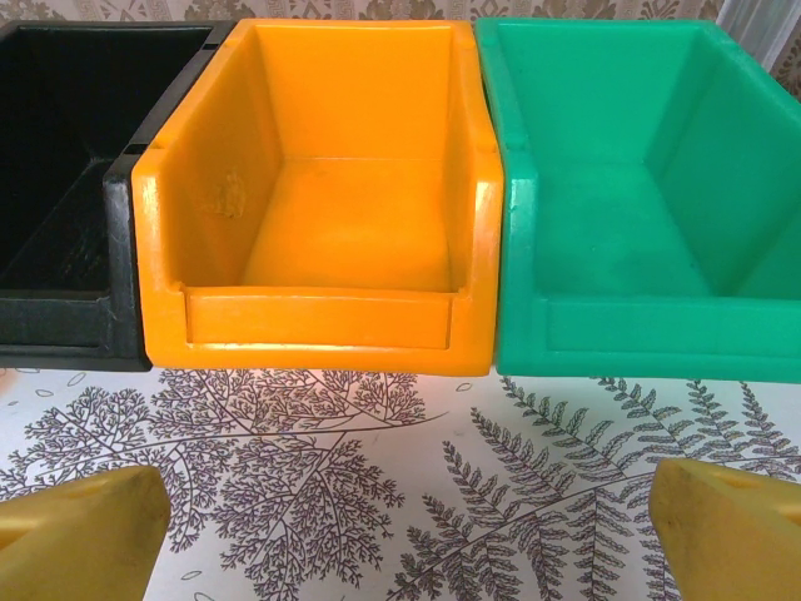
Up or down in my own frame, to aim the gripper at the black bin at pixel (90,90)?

Up.

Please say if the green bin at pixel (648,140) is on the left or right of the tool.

Right.

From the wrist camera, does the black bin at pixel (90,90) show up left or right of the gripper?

Left.

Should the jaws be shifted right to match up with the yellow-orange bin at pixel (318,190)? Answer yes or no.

No.

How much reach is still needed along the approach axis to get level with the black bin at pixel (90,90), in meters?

0.226 meters.

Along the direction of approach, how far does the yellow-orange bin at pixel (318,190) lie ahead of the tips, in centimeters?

20.8 centimeters.

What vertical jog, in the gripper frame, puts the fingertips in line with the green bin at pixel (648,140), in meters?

0.036 meters up.

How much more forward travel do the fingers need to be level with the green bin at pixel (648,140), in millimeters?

225 millimeters.

